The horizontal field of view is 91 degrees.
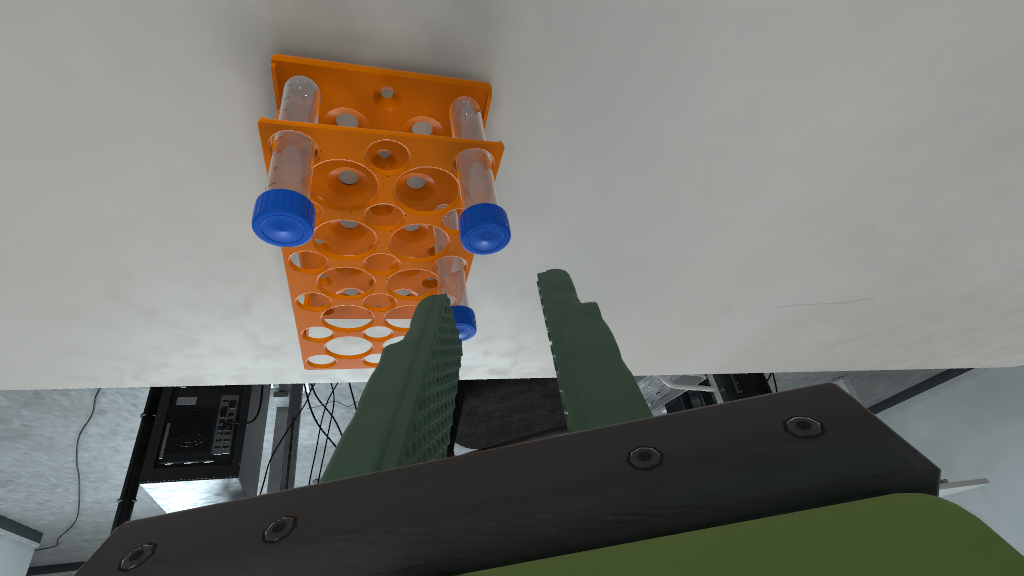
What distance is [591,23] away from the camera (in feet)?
0.73

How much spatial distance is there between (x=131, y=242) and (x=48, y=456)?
9.406ft

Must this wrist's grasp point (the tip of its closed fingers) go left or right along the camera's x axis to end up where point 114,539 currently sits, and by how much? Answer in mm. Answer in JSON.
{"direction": "left", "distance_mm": 54}

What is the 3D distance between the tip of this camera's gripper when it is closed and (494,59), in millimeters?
122

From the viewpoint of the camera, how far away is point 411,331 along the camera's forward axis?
0.15 meters

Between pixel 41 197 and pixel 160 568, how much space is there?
280 mm

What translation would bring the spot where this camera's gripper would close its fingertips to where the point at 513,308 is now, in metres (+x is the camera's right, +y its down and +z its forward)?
(0.006, 0.008, 0.223)

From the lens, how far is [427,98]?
0.23 m

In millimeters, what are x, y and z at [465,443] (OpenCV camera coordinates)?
(-138, 463, 1490)

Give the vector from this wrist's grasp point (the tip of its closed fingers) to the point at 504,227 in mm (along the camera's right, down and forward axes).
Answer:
(2, -32, 6)

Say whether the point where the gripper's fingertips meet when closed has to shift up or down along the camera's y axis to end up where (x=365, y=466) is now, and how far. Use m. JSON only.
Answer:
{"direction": "down", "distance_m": 0.025}

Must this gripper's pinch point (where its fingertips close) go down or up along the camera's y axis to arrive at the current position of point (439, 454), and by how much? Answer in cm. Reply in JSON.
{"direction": "down", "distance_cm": 3.3}

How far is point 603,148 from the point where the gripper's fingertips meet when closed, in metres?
0.14

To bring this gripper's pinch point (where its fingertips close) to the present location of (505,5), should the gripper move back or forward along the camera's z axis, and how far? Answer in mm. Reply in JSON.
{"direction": "forward", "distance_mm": 25}

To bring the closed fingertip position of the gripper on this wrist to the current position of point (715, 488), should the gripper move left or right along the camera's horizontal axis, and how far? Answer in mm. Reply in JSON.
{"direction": "right", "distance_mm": 29}

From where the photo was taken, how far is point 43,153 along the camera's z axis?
23.4 centimetres

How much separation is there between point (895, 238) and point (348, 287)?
432 millimetres

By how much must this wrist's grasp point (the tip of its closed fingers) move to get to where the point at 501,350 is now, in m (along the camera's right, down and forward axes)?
(-0.005, 0.049, 0.281)

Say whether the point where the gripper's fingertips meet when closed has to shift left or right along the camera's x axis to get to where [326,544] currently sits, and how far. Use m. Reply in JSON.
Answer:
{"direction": "left", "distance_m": 0.019}

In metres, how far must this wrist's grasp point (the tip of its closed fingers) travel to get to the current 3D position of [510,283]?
0.19
